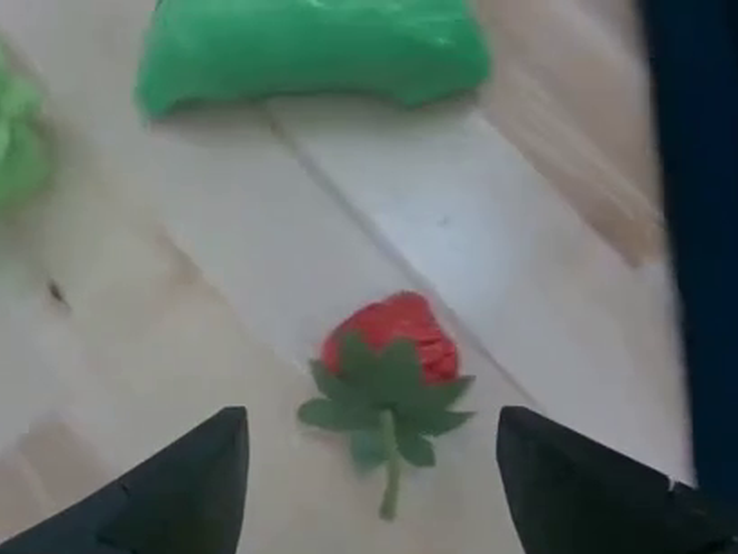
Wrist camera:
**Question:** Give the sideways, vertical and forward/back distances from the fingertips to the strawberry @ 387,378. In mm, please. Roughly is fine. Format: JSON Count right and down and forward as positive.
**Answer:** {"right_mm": 4, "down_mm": -2, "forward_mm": 17}

